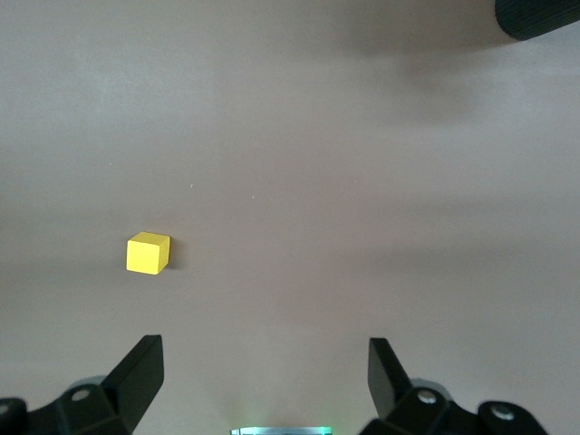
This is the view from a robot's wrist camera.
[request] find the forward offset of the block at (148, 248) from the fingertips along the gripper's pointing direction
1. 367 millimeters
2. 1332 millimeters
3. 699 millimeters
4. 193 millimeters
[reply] 1
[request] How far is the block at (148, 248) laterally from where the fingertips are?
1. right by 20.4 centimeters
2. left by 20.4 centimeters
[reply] 2
